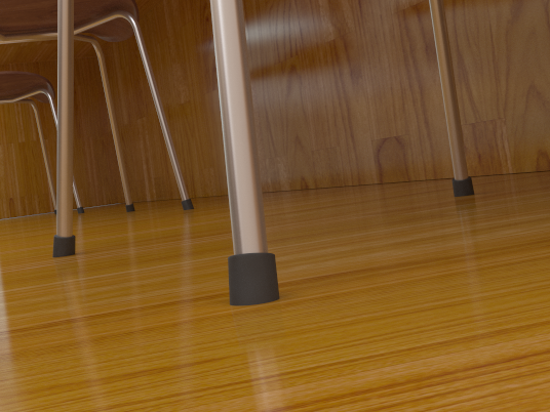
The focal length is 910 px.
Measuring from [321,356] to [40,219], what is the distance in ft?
6.86

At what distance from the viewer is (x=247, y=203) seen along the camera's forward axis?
1.05 ft

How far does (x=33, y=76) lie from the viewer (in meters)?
2.36

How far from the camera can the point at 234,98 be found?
32 centimetres

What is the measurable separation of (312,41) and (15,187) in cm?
184

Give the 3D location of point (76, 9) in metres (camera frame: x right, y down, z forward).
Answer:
(-0.33, -0.33, 1.49)

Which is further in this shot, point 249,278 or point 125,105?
point 125,105

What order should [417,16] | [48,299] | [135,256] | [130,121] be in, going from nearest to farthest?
[48,299] → [135,256] → [417,16] → [130,121]

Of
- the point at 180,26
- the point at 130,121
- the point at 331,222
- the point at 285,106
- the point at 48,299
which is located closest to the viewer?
the point at 48,299

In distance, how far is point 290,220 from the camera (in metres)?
0.78

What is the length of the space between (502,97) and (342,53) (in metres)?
0.43

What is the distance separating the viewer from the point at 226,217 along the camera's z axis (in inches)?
39.3

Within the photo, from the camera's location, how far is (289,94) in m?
1.79

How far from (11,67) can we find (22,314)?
300cm

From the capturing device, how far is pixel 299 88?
1.75 meters

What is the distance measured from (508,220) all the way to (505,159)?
0.72 metres

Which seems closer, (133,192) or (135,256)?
(135,256)

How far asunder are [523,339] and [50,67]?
10.5 ft

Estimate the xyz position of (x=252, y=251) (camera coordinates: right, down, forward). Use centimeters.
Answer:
(-1, 2, 32)

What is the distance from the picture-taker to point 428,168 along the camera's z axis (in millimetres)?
1378

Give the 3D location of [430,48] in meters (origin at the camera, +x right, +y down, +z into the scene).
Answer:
(0.22, -0.23, 1.32)

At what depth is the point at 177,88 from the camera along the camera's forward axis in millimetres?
2471

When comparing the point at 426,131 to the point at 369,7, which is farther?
the point at 369,7
